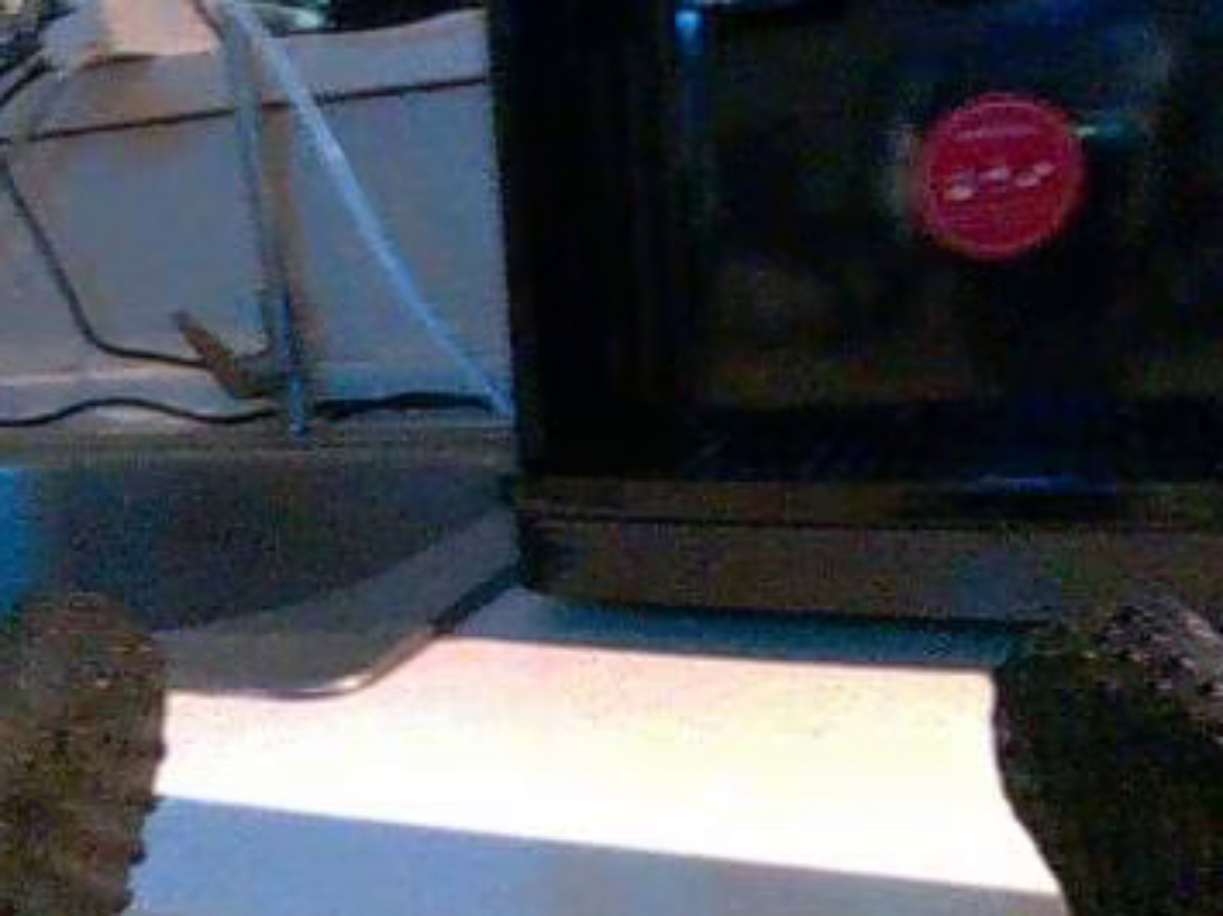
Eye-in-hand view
> To grasp the red round sticker at (x=1004, y=170), what opening width is needed? Reply in plain English.
Somewhere near 5.0 centimeters.
> How much distance separates the camera from the red round sticker at (x=1004, y=170)? Reply in plain English.
The depth is 40.6 centimeters.
